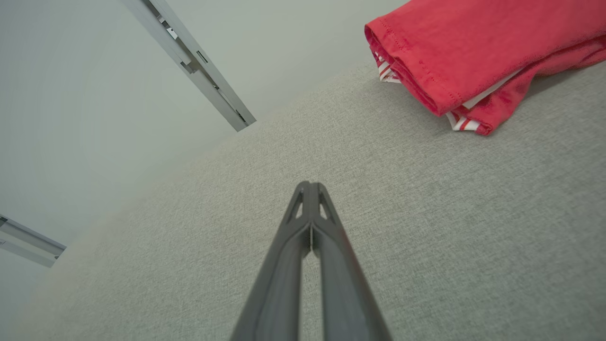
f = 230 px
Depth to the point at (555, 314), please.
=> Estimated at 10.6 cm.
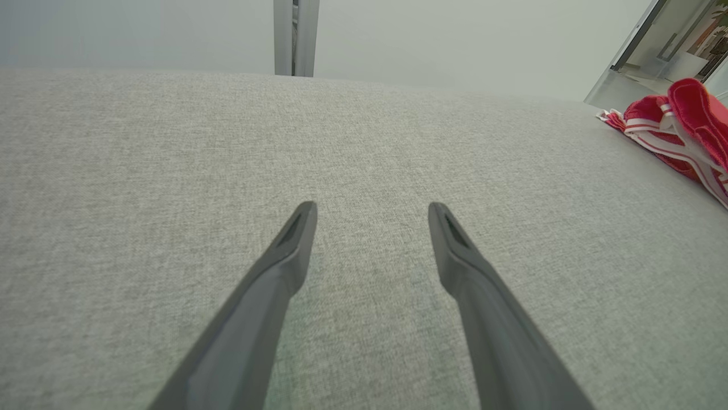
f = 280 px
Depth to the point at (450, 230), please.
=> Estimated at 8.9 cm.
